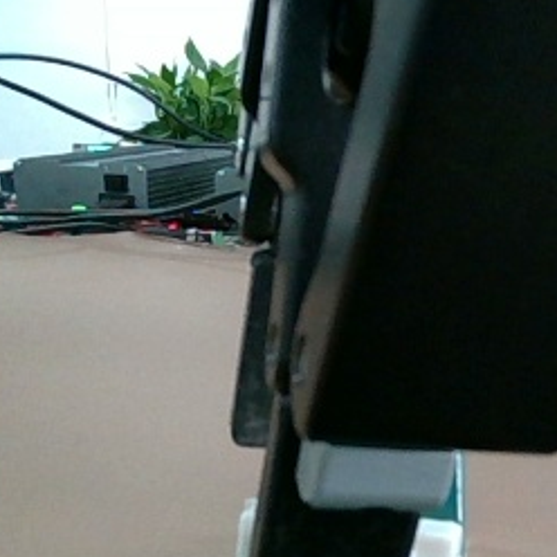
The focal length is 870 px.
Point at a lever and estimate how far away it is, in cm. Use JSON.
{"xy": [364, 479], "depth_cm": 11.7}
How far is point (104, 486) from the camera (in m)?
0.267
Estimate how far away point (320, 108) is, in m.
0.103
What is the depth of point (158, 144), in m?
0.886
